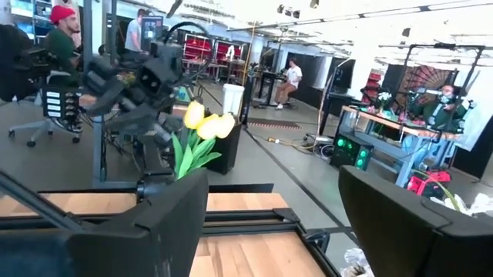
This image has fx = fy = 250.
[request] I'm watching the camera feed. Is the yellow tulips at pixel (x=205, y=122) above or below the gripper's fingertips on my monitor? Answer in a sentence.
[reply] The yellow tulips at pixel (x=205, y=122) appears above the gripper's fingertips in the photo.
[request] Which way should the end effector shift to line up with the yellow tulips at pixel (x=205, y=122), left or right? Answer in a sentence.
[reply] Pretty sure it's left.
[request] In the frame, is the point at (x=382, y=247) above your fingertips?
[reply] No.
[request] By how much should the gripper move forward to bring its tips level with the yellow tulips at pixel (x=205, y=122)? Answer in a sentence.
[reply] That'd be 31.4 cm.
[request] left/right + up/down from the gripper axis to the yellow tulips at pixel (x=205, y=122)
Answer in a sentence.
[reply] It's 8.0 cm left and 7.1 cm down.
